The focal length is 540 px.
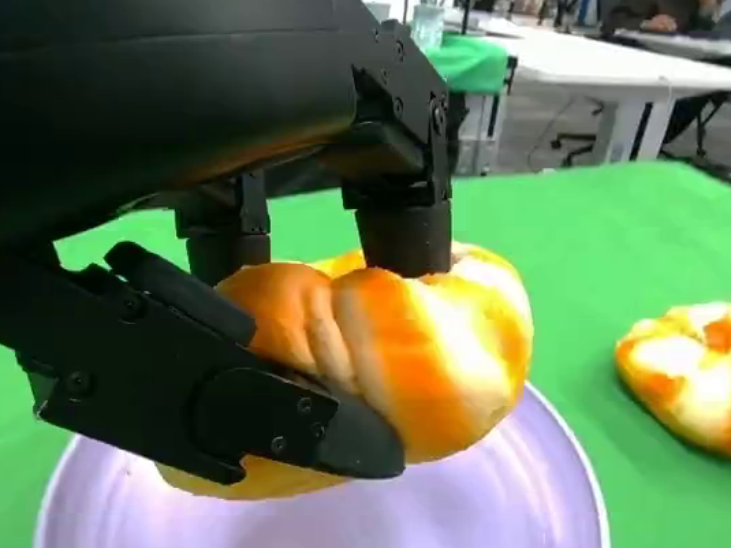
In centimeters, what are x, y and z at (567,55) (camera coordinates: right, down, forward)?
(44.1, -48.0, 117.1)

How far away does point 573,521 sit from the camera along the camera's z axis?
0.20m

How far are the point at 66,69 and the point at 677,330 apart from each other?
314 mm

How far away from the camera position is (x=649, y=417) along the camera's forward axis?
10.64 inches

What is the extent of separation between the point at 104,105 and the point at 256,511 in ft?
0.62

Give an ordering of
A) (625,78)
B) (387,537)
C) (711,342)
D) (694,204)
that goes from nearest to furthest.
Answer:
1. (387,537)
2. (711,342)
3. (694,204)
4. (625,78)

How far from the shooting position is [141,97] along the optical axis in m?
0.06

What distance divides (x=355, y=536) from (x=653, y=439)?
0.15 m

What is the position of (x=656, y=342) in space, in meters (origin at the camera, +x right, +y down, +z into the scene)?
(0.150, 0.035, 0.275)

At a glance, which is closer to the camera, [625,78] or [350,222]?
[350,222]

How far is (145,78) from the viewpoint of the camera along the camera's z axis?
0.203ft

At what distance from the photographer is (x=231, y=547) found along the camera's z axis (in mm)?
195

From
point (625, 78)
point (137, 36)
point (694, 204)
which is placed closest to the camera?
point (137, 36)

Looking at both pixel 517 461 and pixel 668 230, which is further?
pixel 668 230

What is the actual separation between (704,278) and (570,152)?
3.14m

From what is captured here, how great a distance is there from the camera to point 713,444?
0.24m

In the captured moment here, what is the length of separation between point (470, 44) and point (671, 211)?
48.5 centimetres

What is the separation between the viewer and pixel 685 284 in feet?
1.29

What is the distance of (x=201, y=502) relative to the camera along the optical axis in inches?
8.27

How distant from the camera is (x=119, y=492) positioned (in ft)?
0.66

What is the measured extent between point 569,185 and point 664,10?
2701mm

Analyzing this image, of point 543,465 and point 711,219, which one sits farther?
point 711,219

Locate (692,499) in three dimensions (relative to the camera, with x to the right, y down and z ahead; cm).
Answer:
(14.0, 9.7, 22.7)
